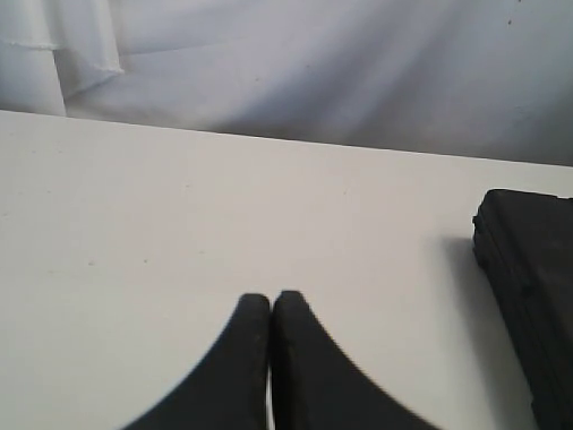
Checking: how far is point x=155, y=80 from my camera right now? Maybe 82.5 centimetres.
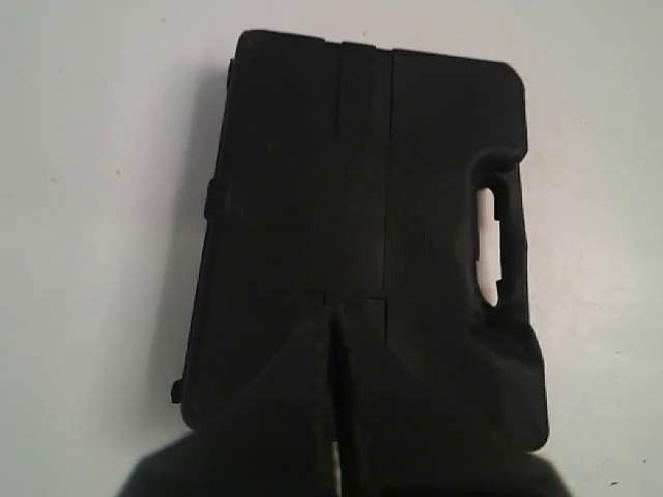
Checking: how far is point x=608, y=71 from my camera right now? Maybe 46.6 centimetres.
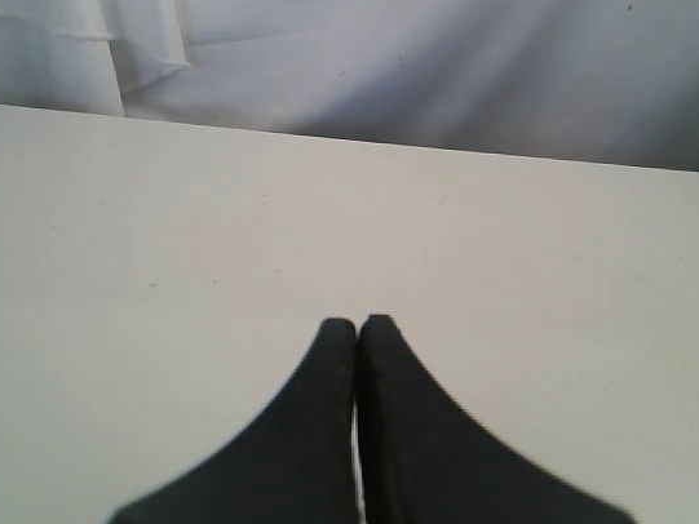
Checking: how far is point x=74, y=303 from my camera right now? Maybe 43.2 centimetres.
